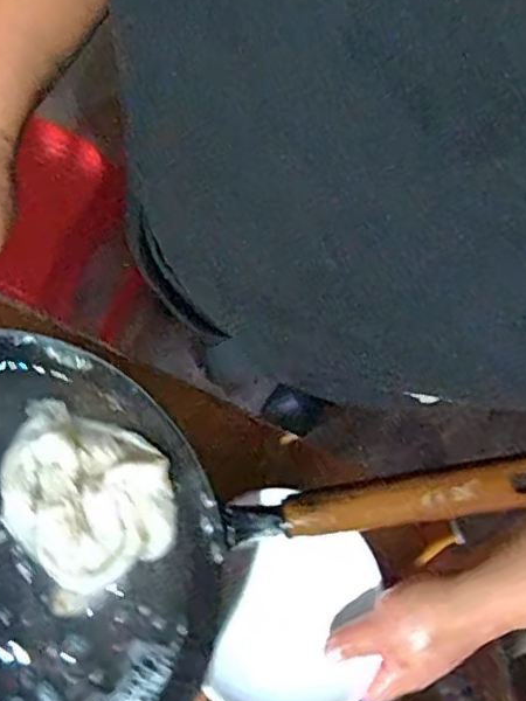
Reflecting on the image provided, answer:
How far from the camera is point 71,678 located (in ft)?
1.626

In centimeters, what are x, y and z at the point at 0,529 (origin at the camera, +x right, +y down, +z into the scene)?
(-20.7, 13.9, 50.8)

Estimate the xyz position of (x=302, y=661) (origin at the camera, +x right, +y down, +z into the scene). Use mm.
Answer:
(23, 209, 475)

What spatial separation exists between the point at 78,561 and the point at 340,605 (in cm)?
19.4

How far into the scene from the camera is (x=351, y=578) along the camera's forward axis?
1.628 ft

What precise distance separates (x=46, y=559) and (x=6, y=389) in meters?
0.134

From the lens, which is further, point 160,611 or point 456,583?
point 160,611

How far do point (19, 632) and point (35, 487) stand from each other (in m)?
0.106

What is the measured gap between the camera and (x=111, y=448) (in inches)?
20.29

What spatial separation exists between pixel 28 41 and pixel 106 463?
312 millimetres

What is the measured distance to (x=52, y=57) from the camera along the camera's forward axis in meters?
0.383

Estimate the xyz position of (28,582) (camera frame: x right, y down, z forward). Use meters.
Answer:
(-0.181, 0.176, 0.503)

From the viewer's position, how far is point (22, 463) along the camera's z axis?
51.0 cm

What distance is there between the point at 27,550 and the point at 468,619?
31.3 cm

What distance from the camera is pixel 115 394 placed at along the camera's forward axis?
506 millimetres

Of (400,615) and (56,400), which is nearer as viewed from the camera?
(400,615)

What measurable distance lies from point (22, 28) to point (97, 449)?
31.1cm

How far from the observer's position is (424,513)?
0.442m

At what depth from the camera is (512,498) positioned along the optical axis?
1.437 feet

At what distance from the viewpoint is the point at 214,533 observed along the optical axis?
1.600ft
